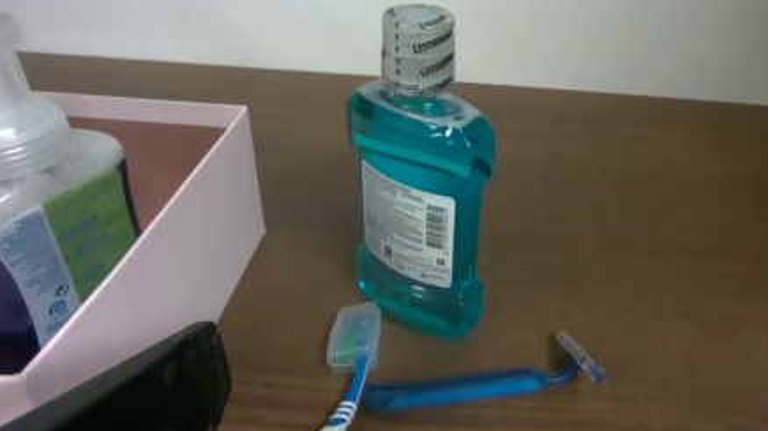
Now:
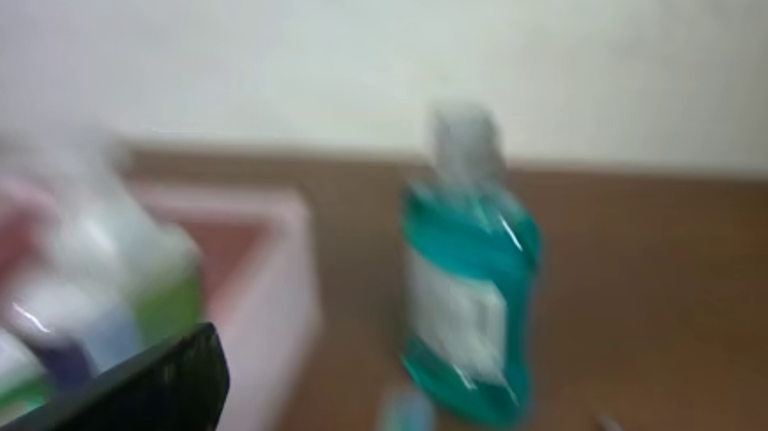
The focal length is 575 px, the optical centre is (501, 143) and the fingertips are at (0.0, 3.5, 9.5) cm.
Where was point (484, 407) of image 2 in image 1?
[434, 315]
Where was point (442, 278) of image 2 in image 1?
[389, 184]
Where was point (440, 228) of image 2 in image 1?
[390, 130]
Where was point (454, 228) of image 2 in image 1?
[405, 131]
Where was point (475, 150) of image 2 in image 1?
[431, 54]
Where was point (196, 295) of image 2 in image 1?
[124, 202]
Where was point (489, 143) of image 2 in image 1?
[447, 48]
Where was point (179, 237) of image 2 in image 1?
[98, 135]
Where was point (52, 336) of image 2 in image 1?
out of view
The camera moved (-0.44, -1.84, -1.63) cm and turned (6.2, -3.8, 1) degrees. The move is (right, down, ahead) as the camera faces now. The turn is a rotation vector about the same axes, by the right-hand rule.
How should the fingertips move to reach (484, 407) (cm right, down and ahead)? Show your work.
Same point in image 1: (434, 315)
Lens distortion: small
With the camera's turn undone = (434, 315) rotated by (-6.2, 3.8, -1) degrees = (474, 385)
Shift in y = 385 - 407 = -22 px
Pixels from centre = 385 - 143 = 242 px
Depth = (focal length × move down - pixels from centre × move ahead) / shift = (575 × (-1.84) - 242 × (-1.63)) / (-22) = (-1058 - (-394.46)) / (-22) = -663.54 / (-22) = 30.2 cm
Right of the camera = (x - centre x) × depth / focal length = (484 - 501) × 30.2 / 575 = -0.9 cm
Down from the camera = (y - centre y) × depth / focal length = (407 - 143) × 30.2 / 575 = 13.9 cm
From the fingertips = (right, down, depth) - fingertips = (-0.9, 13.9, 30.2) - (0.0, 3.5, 9.5) = (-0.9, 10.4, 20.7) cm
Is that point where the fingertips would close? no
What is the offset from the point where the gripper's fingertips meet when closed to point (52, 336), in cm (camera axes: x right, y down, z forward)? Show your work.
Same point in image 1: out of view, so can't triangulate
Estimated depth ≈ 24.3 cm
Right of the camera ≈ -19.3 cm
Down from the camera ≈ 8.3 cm
From the fingertips = (right, down, depth) - fingertips = (-19.3, 8.3, 24.3) - (0.0, 3.5, 9.5) = (-19.3, 4.8, 14.8) cm
Is that point where the fingertips would close? no
